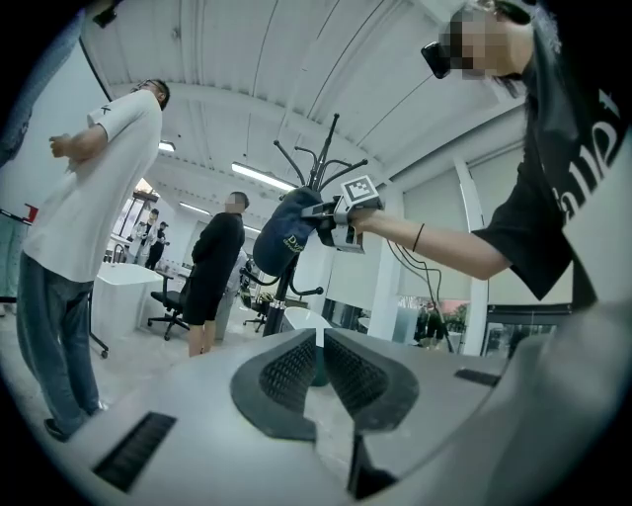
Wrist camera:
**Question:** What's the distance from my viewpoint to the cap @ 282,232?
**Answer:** Around 0.35 m

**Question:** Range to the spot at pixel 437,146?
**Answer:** Around 1.19 m

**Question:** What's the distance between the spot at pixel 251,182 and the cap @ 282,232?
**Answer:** Around 3.45 m

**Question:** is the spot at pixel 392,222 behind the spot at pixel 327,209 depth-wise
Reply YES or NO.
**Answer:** NO

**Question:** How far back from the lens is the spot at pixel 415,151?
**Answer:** Around 1.43 m

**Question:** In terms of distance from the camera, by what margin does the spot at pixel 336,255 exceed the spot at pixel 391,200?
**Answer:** Around 1.35 m

